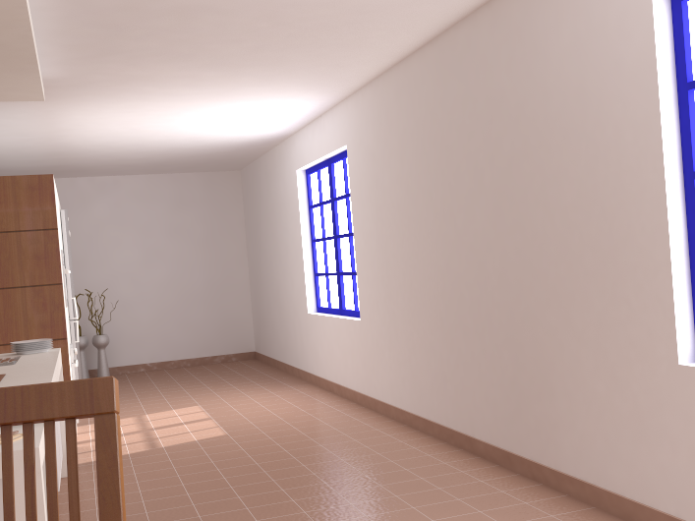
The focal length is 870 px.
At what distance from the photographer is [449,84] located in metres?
5.10

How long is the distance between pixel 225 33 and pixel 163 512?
101 inches

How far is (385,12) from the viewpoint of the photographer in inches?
182

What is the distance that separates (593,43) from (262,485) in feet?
9.49

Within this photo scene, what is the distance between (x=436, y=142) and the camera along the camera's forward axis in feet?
17.5

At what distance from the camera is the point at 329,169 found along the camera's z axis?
7940mm

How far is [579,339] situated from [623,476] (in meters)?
0.63

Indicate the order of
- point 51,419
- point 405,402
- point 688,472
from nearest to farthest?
point 51,419 < point 688,472 < point 405,402

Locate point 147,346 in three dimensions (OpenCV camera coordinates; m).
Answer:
(-2.54, 1.10, 11.20)

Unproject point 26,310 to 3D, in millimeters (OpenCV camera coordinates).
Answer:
(-2303, 357, 6356)

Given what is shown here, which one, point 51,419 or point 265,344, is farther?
point 265,344

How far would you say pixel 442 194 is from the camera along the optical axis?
5312 millimetres

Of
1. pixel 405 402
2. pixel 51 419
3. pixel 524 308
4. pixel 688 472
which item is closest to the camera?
pixel 51 419

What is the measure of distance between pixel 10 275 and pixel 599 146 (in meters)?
4.41

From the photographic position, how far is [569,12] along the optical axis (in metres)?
3.83

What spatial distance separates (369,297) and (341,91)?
1601mm

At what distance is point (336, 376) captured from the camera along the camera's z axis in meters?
7.91

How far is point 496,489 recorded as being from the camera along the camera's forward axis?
4.35 m

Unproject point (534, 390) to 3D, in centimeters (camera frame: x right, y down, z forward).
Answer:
(95, 66, 439)

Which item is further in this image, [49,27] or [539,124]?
[49,27]

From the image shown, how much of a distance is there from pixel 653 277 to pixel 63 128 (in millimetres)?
5525

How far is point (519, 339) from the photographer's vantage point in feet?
14.8

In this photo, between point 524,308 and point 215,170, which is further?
point 215,170
